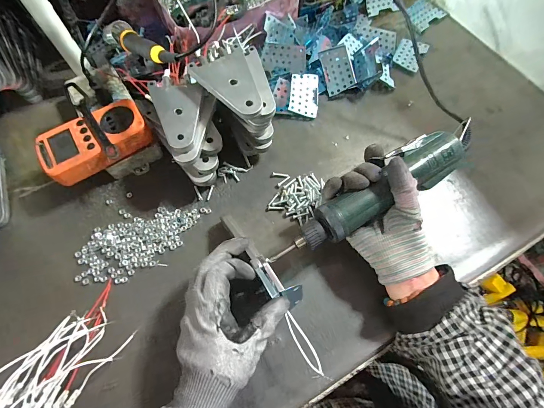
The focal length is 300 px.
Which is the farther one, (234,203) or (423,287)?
(234,203)

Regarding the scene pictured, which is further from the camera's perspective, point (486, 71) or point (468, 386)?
point (486, 71)

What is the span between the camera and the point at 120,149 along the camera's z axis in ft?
1.24

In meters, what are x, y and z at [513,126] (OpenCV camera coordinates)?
(0.387, -0.125, 0.485)

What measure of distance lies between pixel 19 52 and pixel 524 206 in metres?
0.77

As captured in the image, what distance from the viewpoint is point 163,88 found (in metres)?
0.37

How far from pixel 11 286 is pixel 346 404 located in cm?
44.5

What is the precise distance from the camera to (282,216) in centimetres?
40.1

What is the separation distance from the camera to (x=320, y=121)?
468 millimetres

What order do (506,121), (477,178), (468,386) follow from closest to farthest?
1. (468,386)
2. (477,178)
3. (506,121)

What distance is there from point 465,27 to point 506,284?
96.6cm

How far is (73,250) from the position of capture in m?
0.38

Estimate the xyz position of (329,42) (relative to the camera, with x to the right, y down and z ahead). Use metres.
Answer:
(0.096, -0.270, 0.506)

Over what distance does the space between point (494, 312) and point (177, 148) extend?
380mm

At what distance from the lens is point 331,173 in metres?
0.43

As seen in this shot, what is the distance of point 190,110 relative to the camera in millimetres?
357

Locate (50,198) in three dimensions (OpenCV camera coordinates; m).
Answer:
(-0.306, -0.008, 0.418)

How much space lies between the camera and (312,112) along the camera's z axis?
0.47 m

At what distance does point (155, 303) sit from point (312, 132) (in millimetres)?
321

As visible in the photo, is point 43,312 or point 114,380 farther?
point 43,312

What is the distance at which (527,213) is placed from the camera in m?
0.42

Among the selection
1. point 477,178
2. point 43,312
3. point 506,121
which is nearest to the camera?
point 43,312
